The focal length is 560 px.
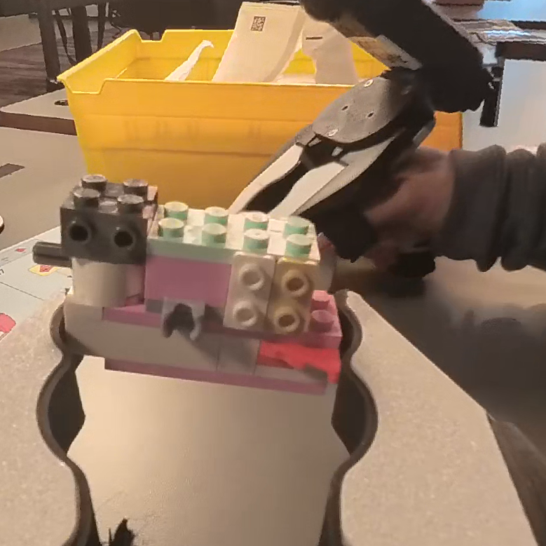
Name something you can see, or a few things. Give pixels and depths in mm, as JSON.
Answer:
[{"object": "yellow bin", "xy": [198, 132], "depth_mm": 431}]

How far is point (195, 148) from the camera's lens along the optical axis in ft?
1.44

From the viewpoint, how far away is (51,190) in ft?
1.65

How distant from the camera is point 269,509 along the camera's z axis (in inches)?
8.06

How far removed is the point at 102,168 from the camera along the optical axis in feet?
1.49
